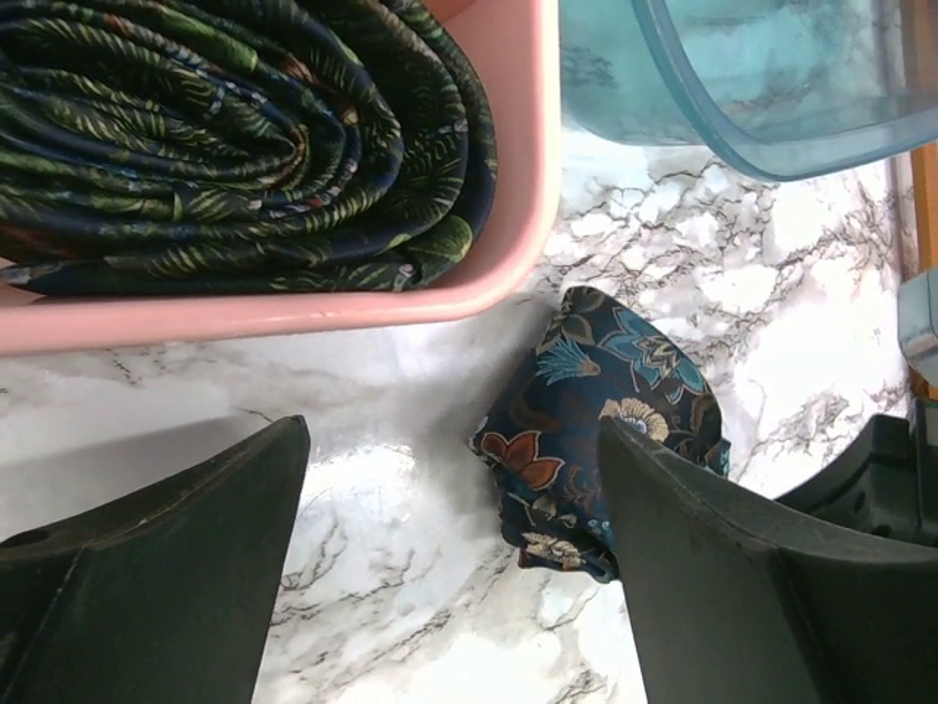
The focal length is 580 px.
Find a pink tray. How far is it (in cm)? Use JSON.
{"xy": [506, 35], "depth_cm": 11.1}
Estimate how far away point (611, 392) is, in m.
0.181
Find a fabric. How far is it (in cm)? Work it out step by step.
Position in the image: (601, 363)
Endpoints: (502, 527), (679, 350)
Apparent size = √((679 − 502)² + (527 − 350)²) = 250 px
True size ≈ 8.4 cm
Distance from the camera = focal length × true size / apparent size = 580 × 8.4 / 250 = 19.5 cm
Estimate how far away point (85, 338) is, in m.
0.067
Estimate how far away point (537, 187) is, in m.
0.109
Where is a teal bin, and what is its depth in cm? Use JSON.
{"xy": [799, 88], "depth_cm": 33.2}
